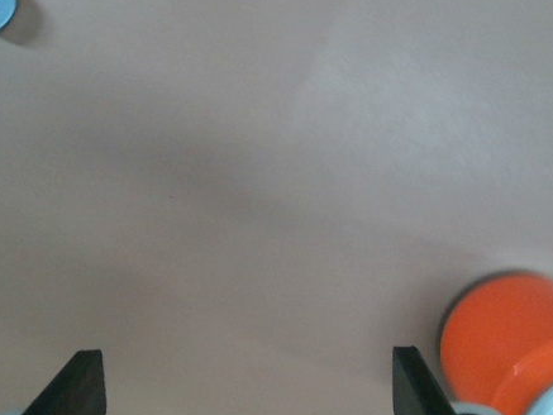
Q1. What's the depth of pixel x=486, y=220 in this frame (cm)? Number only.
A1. 57.3

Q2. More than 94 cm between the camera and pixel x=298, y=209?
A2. nope

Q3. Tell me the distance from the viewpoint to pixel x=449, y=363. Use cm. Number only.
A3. 55.8

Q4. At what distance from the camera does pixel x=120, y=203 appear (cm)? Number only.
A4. 60.8

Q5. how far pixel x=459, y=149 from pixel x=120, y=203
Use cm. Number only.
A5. 41.2

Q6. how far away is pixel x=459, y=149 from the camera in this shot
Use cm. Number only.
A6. 55.9

